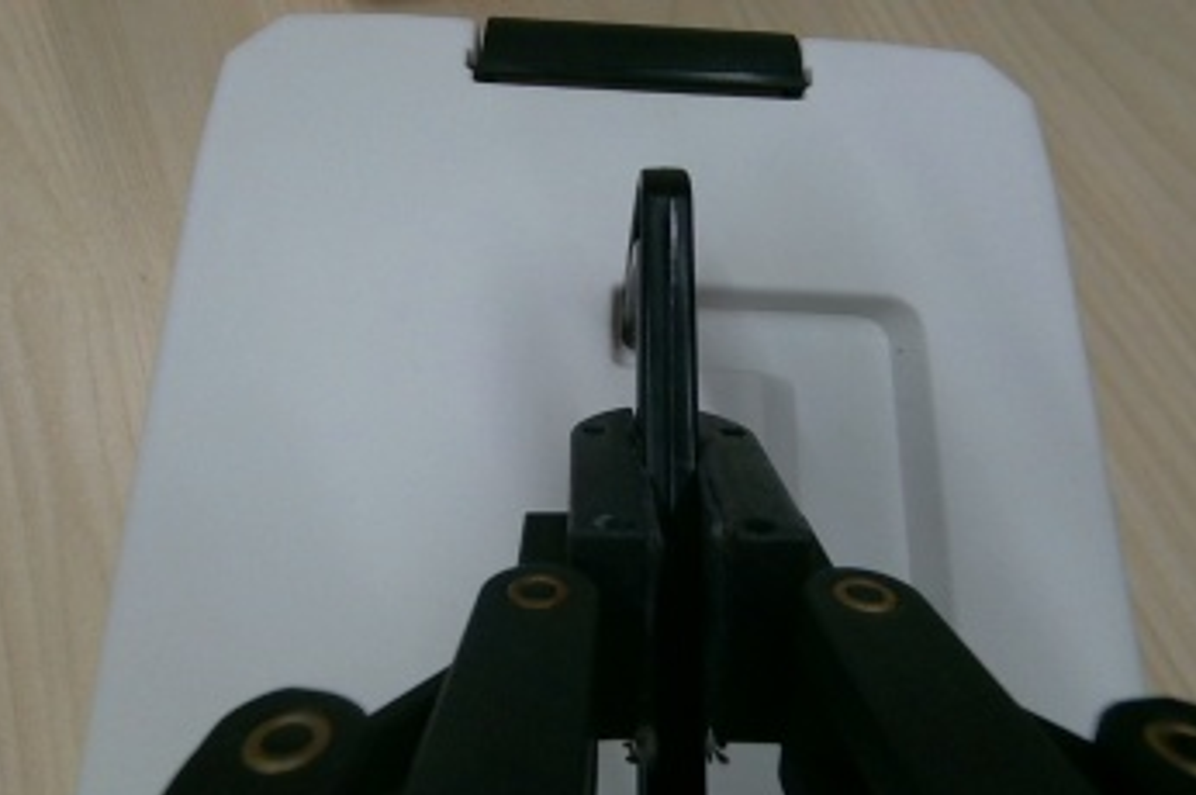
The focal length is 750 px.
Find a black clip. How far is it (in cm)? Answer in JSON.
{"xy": [637, 53], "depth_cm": 15.5}
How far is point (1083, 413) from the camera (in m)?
0.141
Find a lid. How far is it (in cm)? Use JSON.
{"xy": [368, 381], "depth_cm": 13.6}
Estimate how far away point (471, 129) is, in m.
0.152
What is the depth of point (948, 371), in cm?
14.3
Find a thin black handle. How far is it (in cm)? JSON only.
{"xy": [665, 285], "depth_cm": 10.0}
